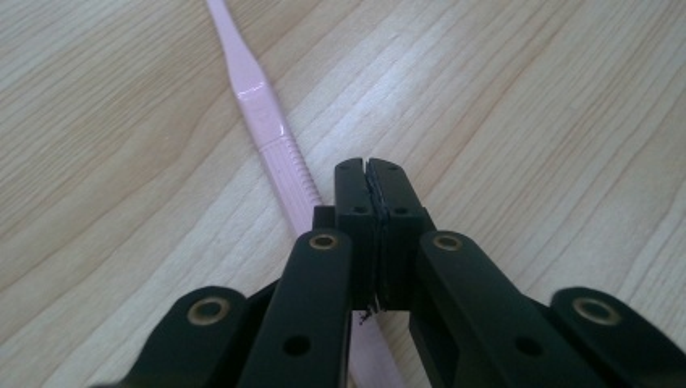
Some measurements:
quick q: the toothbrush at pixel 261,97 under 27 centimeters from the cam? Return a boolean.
True
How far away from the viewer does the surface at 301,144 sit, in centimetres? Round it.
Approx. 12 centimeters.
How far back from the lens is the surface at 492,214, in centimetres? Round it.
Approx. 12 centimeters.
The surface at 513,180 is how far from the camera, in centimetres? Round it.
Approx. 12 centimeters.
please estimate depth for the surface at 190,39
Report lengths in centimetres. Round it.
Approx. 13 centimeters.
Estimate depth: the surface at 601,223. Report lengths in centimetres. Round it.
Approx. 12 centimeters.
